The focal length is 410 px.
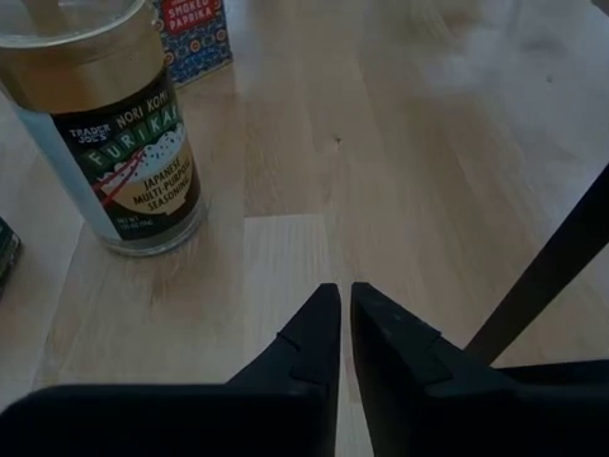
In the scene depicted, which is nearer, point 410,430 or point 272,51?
point 410,430

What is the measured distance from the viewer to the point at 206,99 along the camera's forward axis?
0.956 feet

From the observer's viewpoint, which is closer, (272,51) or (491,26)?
(272,51)

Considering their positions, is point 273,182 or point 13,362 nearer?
point 13,362

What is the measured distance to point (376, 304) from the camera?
0.297 ft

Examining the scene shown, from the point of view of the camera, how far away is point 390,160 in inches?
10.18

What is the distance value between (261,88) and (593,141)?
23.1cm

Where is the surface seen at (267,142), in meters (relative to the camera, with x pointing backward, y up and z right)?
(-0.266, 0.055, -0.024)

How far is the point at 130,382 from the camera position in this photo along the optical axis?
174 millimetres

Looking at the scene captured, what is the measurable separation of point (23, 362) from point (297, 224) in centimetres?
14.2

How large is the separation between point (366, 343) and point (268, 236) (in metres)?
0.139

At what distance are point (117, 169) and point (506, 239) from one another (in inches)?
7.77

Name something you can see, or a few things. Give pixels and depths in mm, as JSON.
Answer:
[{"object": "tan-lidded jar", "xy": [99, 121], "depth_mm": 152}]

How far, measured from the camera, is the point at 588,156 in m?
0.266

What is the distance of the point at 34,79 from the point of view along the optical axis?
5.30 inches

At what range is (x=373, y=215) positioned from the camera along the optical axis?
0.232 metres

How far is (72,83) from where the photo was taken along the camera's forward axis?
138mm

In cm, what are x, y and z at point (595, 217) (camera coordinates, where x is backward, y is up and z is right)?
(-8.1, 0.2, 5.8)
